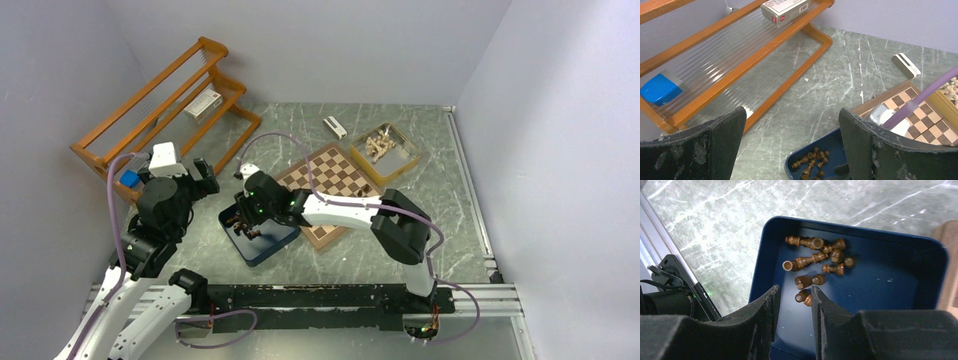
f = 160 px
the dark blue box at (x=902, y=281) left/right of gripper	Right.
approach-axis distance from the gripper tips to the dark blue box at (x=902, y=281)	32mm.
